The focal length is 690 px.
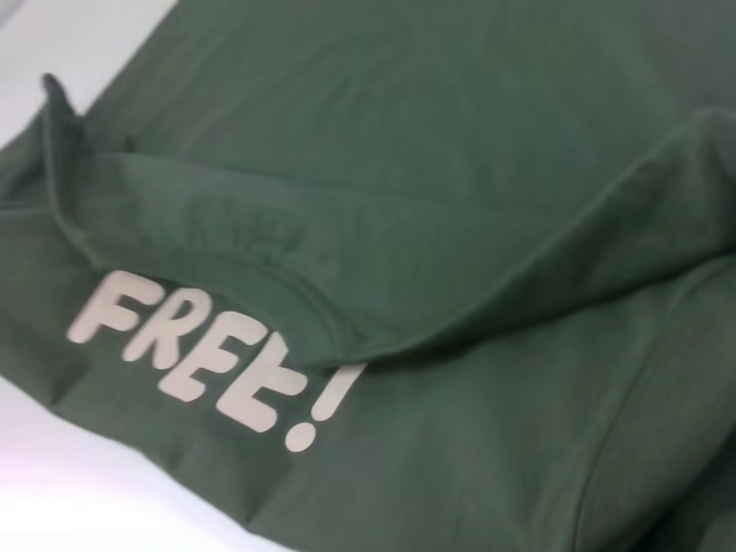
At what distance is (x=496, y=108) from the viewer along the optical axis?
352mm

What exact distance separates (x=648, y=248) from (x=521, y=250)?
0.163 feet

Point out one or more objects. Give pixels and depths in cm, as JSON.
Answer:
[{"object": "shirt", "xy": [460, 173], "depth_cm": 33.7}, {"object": "worktop", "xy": [70, 483], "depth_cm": 33.9}, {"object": "lettering", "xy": [206, 352], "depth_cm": 34.7}]

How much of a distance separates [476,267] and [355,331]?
0.061 metres

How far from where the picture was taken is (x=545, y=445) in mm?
243

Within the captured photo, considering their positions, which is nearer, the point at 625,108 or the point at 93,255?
the point at 625,108

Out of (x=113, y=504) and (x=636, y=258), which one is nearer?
(x=636, y=258)

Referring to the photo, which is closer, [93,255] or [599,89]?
[599,89]

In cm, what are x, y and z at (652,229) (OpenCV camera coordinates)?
(10.6, -1.9, 26.8)

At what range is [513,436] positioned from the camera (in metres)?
0.249

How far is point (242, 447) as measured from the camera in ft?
0.995

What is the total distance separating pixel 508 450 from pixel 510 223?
0.342 ft

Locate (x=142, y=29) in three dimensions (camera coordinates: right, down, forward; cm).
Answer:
(-21.0, -22.4, 63.5)

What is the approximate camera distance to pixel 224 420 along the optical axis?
0.317 metres

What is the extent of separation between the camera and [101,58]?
64.0 centimetres

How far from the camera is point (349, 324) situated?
0.315 m

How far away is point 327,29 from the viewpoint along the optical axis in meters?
0.473

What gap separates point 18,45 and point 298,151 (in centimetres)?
52.1
